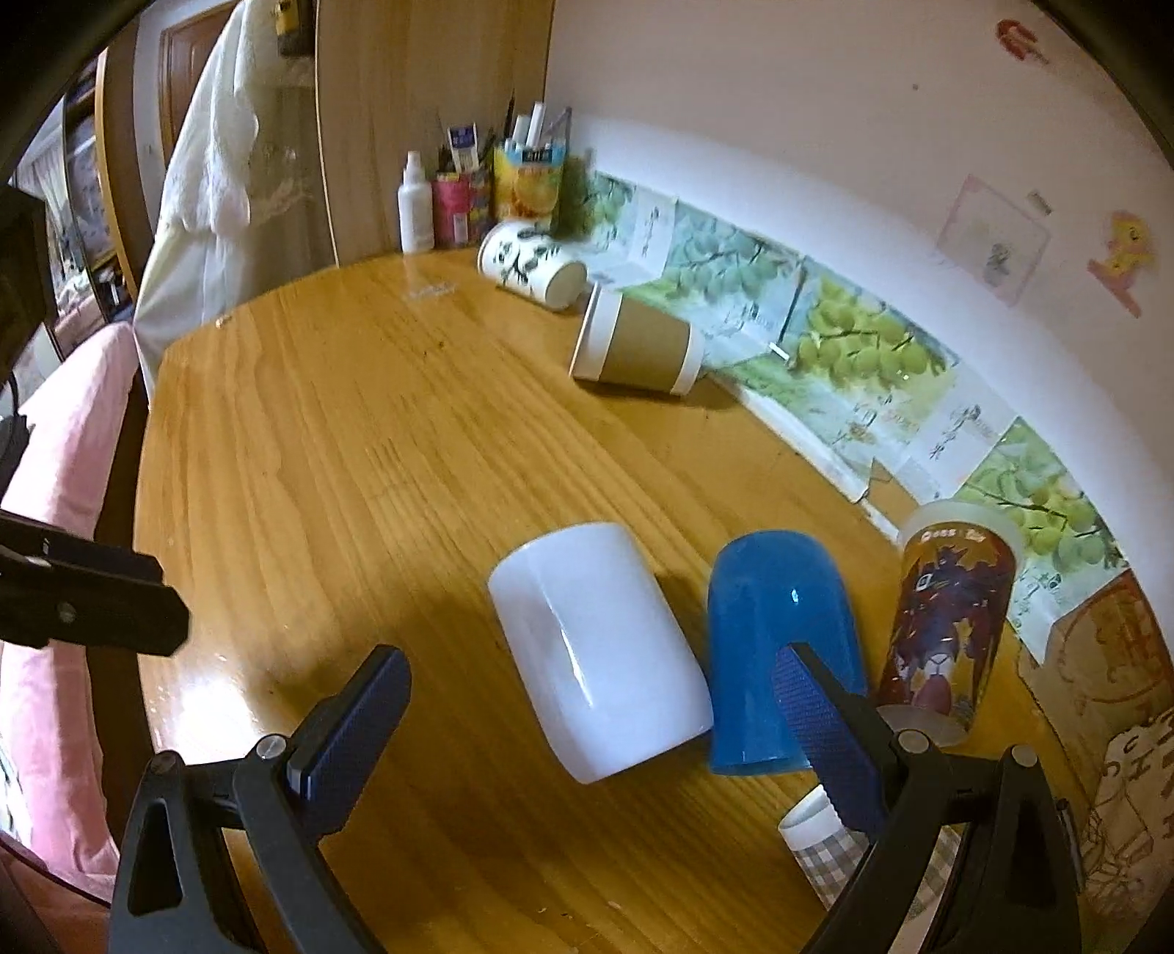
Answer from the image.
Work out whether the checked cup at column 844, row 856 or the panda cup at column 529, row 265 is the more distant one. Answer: the panda cup
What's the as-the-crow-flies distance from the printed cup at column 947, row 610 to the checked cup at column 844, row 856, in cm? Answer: 12 centimeters
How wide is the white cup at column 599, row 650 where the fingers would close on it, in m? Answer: 0.06 meters
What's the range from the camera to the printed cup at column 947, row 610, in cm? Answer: 16 centimeters
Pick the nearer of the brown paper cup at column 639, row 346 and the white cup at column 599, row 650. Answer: the white cup
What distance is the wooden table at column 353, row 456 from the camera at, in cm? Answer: 26 centimeters
